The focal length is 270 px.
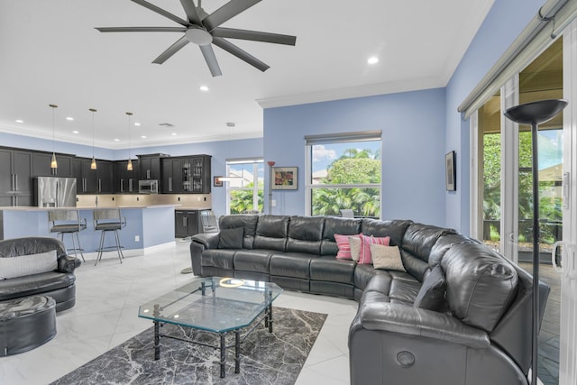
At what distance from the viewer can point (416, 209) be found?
425cm

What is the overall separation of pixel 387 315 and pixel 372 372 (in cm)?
33

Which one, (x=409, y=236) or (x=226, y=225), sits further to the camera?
(x=226, y=225)

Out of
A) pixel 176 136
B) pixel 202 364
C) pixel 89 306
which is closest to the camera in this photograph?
pixel 202 364

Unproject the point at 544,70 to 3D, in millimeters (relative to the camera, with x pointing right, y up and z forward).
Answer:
(1694, 807, 1785)

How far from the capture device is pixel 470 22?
2.63 metres

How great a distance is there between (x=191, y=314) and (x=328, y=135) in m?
3.56

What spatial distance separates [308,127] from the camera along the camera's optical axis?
486 cm

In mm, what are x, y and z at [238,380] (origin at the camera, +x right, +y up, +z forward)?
(-345, -1299, 1857)

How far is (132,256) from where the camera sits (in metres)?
5.50

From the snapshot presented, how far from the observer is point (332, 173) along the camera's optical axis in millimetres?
4879

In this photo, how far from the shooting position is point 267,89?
450 cm

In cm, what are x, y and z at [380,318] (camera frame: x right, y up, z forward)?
(52, -72, 153)

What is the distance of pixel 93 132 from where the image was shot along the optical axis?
288 inches

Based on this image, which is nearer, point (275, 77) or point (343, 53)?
point (343, 53)

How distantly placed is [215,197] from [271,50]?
5408 millimetres

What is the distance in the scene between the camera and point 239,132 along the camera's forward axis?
7438 millimetres

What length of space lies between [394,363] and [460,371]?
1.09 ft

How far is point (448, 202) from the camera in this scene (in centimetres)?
390

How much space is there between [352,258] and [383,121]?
2.35 metres

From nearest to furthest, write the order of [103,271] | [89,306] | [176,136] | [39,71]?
[89,306] → [39,71] → [103,271] → [176,136]

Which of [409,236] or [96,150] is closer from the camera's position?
[409,236]

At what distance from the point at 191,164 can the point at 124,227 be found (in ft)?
9.47
